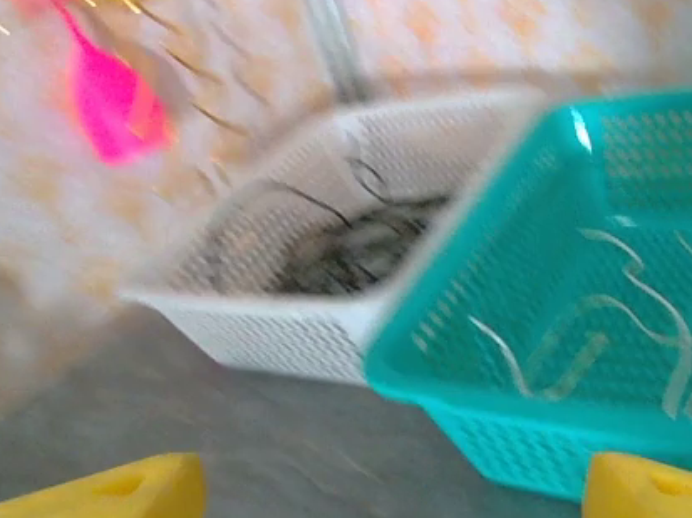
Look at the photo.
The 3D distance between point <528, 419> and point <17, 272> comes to 60 cm.
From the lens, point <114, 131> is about 67 cm away.
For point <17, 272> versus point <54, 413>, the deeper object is point <17, 272>.
